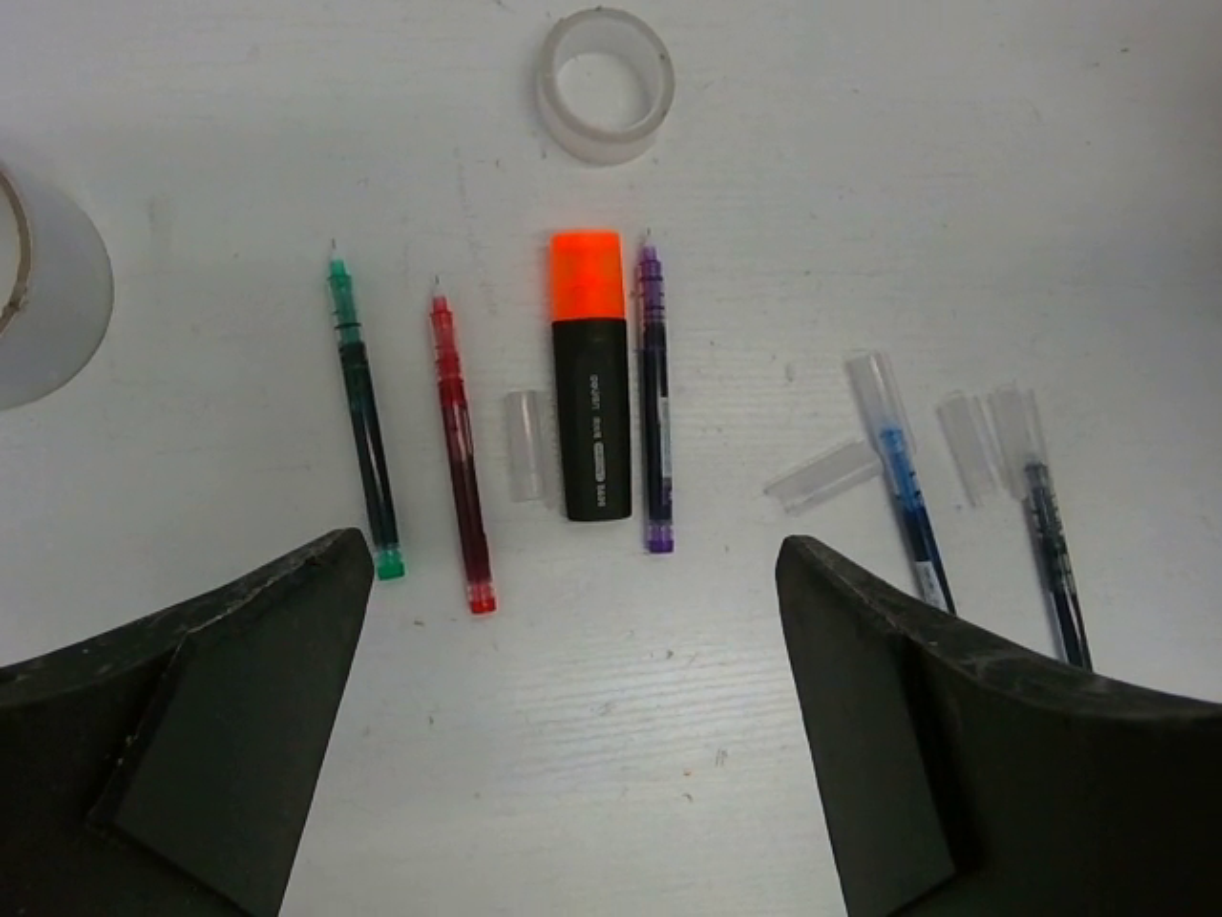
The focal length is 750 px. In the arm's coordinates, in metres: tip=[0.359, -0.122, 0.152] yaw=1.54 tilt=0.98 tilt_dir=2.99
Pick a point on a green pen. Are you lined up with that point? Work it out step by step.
Green pen: at (371, 457)
Spot straight below the gripper: (524, 539)
Gap right in the picture ≈ -0.055 m
Gap up in the picture ≈ 0.029 m
Picture right, in the arm's axes = (cos(yaw), sin(yaw)) = (cos(1.54), sin(1.54)) = (0.031, 1.000)
Picture up, in the arm's axes = (-sin(yaw), cos(yaw)) = (-1.000, 0.031)
Move = gap right × picture right + gap up × picture up = -0.055 × (0.031, 1.000) + 0.029 × (-1.000, 0.031) = (-0.031, -0.054) m
Target = tip + move = (0.359, -0.122) + (-0.031, -0.054) = (0.328, -0.176) m
Distance to move = √((-0.031)² + (-0.054)²) = 0.062 m
Lined up (within 0.02 m)? 0.062 ≥ 0.02, so no
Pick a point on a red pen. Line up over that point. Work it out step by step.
Red pen: at (482, 597)
Spot straight below the gripper: (524, 539)
Gap right in the picture ≈ -0.015 m
Gap up in the picture ≈ -0.020 m
Picture right, in the arm's axes = (cos(yaw), sin(yaw)) = (cos(1.54), sin(1.54)) = (0.031, 1.000)
Picture up, in the arm's axes = (-sin(yaw), cos(yaw)) = (-1.000, 0.031)
Move = gap right × picture right + gap up × picture up = -0.015 × (0.031, 1.000) + (-0.020) × (-1.000, 0.031) = (0.020, -0.016) m
Target = tip + move = (0.359, -0.122) + (0.020, -0.016) = (0.379, -0.138) m
Distance to move = √(0.020² + (-0.016)²) = 0.026 m
Lined up to begin with (within 0.02 m)? 0.026 ≥ 0.02, so no
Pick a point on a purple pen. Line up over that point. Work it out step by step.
Purple pen: at (655, 390)
Spot straight below the gripper: (524, 539)
Gap right in the picture ≈ 0.048 m
Gap up in the picture ≈ 0.056 m
Picture right, in the arm's axes = (cos(yaw), sin(yaw)) = (cos(1.54), sin(1.54)) = (0.031, 1.000)
Picture up, in the arm's axes = (-sin(yaw), cos(yaw)) = (-1.000, 0.031)
Move = gap right × picture right + gap up × picture up = 0.048 × (0.031, 1.000) + 0.056 × (-1.000, 0.031) = (-0.055, 0.050) m
Target = tip + move = (0.359, -0.122) + (-0.055, 0.050) = (0.304, -0.072) m
Distance to move = √((-0.055)² + 0.050²) = 0.074 m
Lined up to begin with (within 0.02 m)? 0.074 ≥ 0.02, so no
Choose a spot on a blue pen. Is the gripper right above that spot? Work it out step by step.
Blue pen: at (875, 390)
Spot straight below the gripper: (524, 539)
Gap right in the picture ≈ 0.139 m
Gap up in the picture ≈ 0.059 m
Picture right, in the arm's axes = (cos(yaw), sin(yaw)) = (cos(1.54), sin(1.54)) = (0.031, 1.000)
Picture up, in the arm's axes = (-sin(yaw), cos(yaw)) = (-1.000, 0.031)
Move = gap right × picture right + gap up × picture up = 0.139 × (0.031, 1.000) + 0.059 × (-1.000, 0.031) = (-0.055, 0.141) m
Target = tip + move = (0.359, -0.122) + (-0.055, 0.141) = (0.304, 0.019) m
Distance to move = √((-0.055)² + 0.141²) = 0.151 m
Lined up (within 0.02 m)? 0.151 ≥ 0.02, so no
